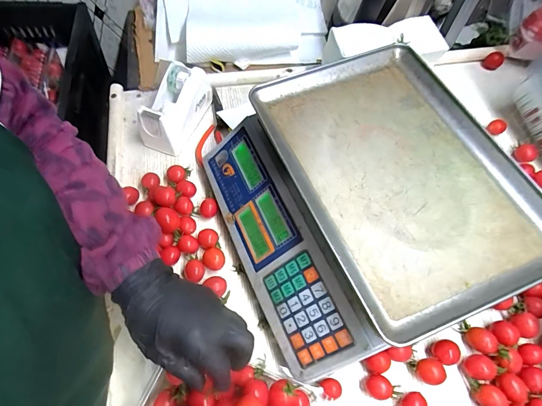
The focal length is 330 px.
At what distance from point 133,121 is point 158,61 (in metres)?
0.144

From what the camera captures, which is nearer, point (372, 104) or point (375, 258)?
point (375, 258)

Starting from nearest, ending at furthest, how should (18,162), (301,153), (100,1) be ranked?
(18,162), (301,153), (100,1)

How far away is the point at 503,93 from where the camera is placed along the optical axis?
59.0 cm

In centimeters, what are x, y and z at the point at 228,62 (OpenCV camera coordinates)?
(-7.6, -24.6, 60.4)

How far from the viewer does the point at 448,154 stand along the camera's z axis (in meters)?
0.393

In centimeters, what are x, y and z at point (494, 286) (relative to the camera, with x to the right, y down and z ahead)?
(20.6, 7.8, 30.9)

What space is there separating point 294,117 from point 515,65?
0.469 m

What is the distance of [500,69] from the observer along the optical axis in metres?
0.620

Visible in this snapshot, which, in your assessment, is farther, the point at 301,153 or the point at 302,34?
the point at 302,34

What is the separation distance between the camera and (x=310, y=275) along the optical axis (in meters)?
0.354

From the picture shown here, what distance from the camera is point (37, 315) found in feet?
0.611

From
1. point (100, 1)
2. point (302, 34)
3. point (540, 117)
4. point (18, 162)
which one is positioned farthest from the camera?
point (100, 1)

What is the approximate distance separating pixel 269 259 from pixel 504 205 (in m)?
0.258

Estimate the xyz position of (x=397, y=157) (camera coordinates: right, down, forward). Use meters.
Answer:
(0.144, -0.051, 0.391)

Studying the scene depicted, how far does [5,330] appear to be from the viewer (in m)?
0.161

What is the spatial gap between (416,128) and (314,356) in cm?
28.8

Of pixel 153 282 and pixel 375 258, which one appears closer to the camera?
pixel 153 282

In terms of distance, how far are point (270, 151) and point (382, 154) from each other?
13.3cm

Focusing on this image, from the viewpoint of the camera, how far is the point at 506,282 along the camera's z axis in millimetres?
309

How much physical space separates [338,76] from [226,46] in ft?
0.803

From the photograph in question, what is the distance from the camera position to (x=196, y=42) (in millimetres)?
587

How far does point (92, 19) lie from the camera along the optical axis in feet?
2.406
